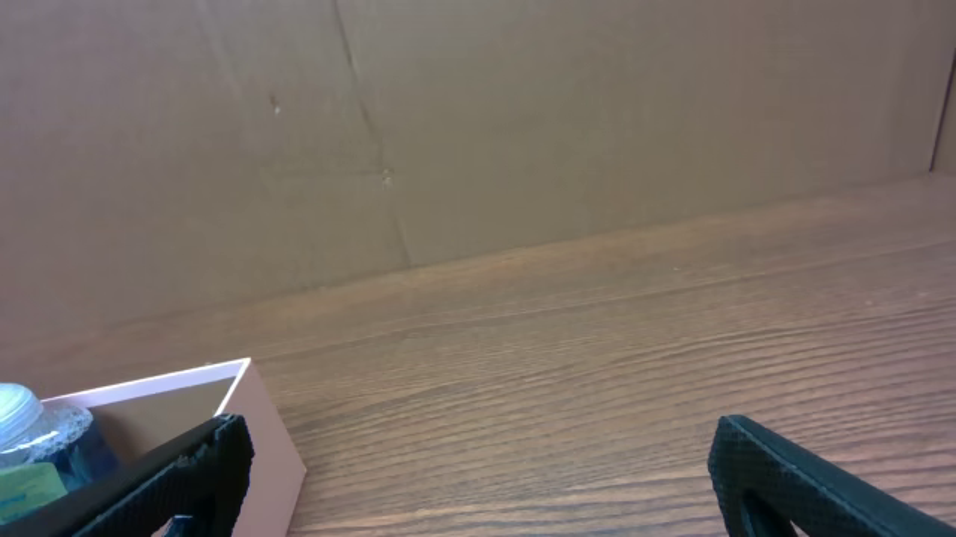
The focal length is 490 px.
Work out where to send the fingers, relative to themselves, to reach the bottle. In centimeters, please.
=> From the current fingertip position, the bottle is reached by moving 24.3 centimetres to the left, 14.6 centimetres down and 13.4 centimetres forward.
